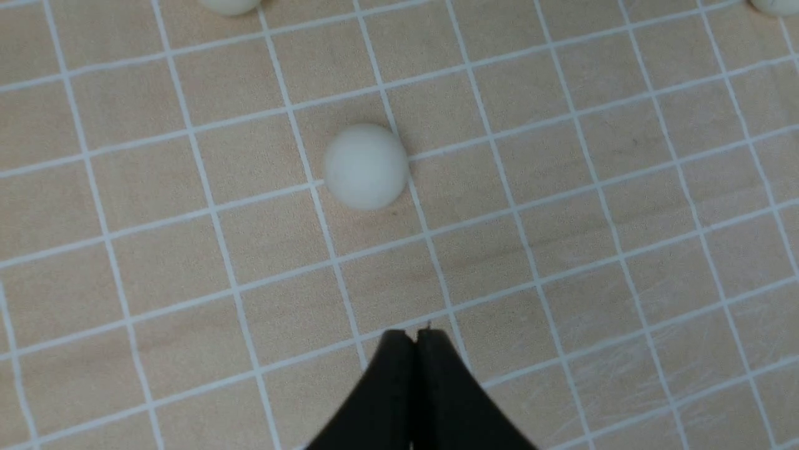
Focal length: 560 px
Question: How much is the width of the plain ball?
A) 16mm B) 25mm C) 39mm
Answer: C

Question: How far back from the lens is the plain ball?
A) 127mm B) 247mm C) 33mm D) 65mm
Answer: B

